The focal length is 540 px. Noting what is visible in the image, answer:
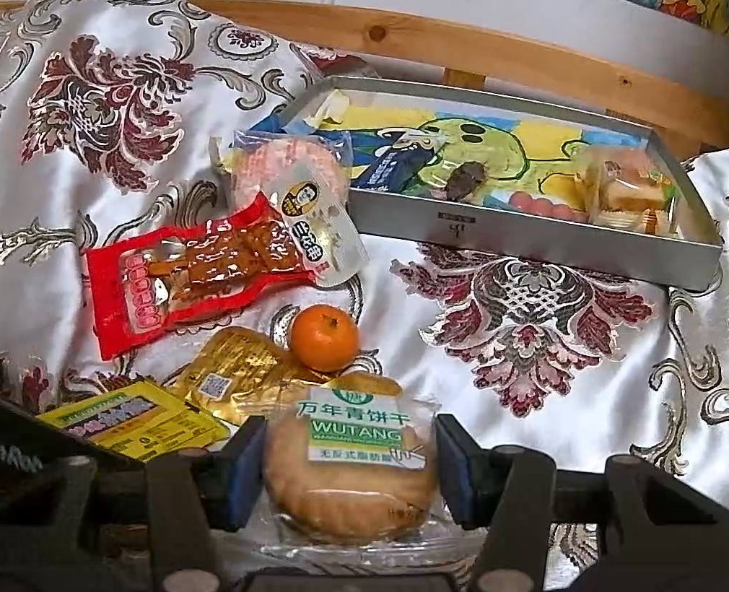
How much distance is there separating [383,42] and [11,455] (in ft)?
1.91

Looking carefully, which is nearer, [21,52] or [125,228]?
[125,228]

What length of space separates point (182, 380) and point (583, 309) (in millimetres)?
233

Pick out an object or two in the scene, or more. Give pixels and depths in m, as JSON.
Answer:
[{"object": "round wrapped biscuit", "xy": [348, 481], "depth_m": 0.112}, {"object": "grey tin tray", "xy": [532, 242], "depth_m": 0.328}, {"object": "wooden rail", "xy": [489, 62], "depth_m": 0.542}]

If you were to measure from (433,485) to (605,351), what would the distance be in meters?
0.21

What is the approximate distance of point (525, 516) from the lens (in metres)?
0.07

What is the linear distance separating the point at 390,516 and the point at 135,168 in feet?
1.14

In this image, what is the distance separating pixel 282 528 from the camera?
0.362 feet

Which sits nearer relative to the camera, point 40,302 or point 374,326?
point 40,302

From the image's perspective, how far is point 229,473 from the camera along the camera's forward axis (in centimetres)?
9.5

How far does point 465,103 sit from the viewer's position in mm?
534

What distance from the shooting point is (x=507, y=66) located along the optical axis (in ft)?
1.76

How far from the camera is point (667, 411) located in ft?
0.81

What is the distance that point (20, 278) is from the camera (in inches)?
10.23

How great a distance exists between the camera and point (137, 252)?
31.3cm

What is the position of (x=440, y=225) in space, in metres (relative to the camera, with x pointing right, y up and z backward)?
(0.049, 0.045, -0.338)

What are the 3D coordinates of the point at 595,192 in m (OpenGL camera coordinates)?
(0.154, 0.069, -0.330)
